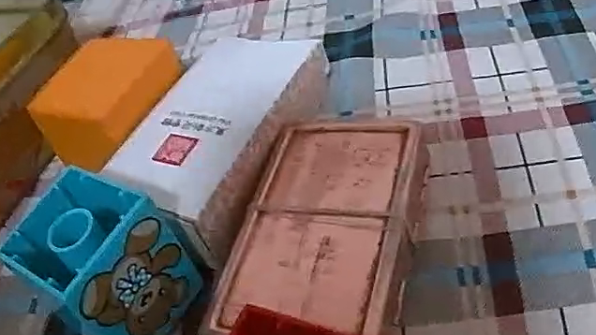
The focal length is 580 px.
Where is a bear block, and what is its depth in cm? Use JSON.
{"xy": [105, 272], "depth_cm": 12.2}
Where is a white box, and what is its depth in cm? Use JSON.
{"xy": [231, 127], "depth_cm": 15.9}
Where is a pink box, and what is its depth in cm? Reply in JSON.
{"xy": [330, 221], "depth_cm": 14.2}
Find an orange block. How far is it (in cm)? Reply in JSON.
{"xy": [105, 104], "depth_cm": 16.5}
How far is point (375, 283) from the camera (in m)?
0.129
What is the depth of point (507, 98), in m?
0.176
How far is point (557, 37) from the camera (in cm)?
18.7
